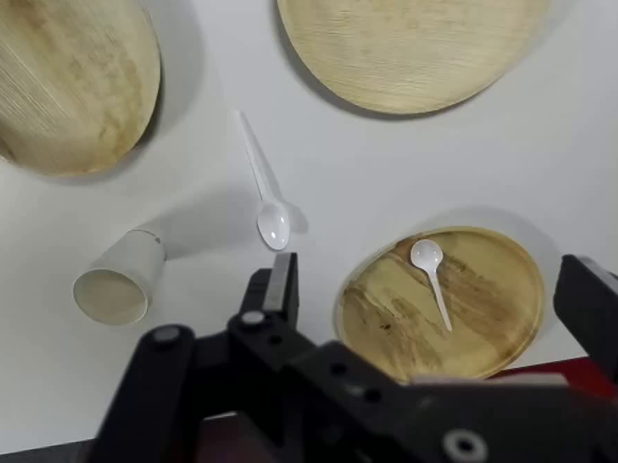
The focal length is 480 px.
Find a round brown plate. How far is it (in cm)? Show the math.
Pixel: (389, 322)
Endpoints: (336, 307), (543, 299)
Span in pixels = sqrt((543 - 336)**2 + (307 - 299)**2) = 207 px
Physical span ~ 25.3 cm
Distance = focal length * physical span / span in pixels = 480 * 25.3 / 207 = 58.7 cm
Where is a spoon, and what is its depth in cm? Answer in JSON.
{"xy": [426, 256], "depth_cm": 56.4}
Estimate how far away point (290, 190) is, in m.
0.542
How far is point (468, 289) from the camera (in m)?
0.598
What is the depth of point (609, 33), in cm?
45.5
